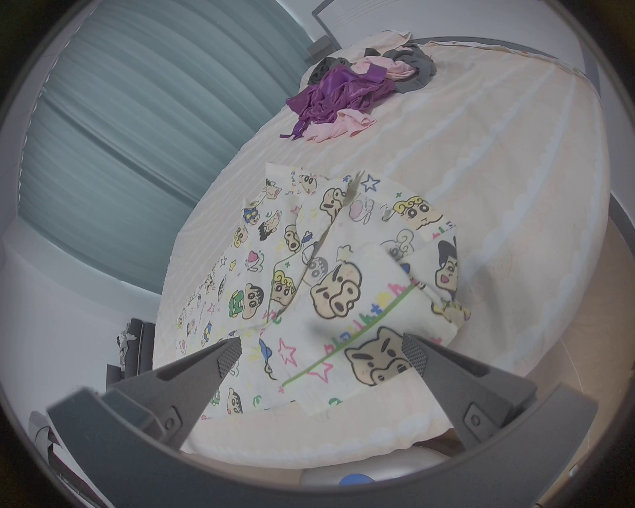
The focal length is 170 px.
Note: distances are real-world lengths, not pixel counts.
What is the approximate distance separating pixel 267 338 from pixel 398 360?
0.13 metres

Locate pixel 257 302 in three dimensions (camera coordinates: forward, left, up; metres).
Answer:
(0.230, 0.083, -0.068)

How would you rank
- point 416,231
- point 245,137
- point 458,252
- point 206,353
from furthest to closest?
point 245,137
point 416,231
point 458,252
point 206,353

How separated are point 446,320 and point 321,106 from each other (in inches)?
18.47

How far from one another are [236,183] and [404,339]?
0.70 m

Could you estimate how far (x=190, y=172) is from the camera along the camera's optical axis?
118.4cm

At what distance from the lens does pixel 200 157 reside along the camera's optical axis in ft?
3.77

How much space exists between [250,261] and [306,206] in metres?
0.14

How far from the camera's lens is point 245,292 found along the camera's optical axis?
0.830 feet

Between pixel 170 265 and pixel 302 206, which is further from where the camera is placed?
pixel 170 265

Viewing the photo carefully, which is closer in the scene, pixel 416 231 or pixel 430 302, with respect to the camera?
pixel 430 302

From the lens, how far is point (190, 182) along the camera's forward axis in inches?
48.69

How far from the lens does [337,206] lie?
21.3 centimetres

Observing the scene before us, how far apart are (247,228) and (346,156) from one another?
0.23m

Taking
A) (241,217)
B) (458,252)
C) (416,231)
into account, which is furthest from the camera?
(241,217)

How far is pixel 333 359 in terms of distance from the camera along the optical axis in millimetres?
122

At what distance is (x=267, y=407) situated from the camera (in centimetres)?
14.7

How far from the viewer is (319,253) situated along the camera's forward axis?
211 millimetres

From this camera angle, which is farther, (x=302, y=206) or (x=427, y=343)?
(x=302, y=206)

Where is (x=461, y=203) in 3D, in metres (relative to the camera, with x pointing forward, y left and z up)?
(0.134, -0.142, 0.050)

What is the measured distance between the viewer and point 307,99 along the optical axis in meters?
0.36

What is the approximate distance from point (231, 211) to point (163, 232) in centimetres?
157.9

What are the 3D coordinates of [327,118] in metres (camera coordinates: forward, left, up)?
(0.338, -0.026, 0.319)
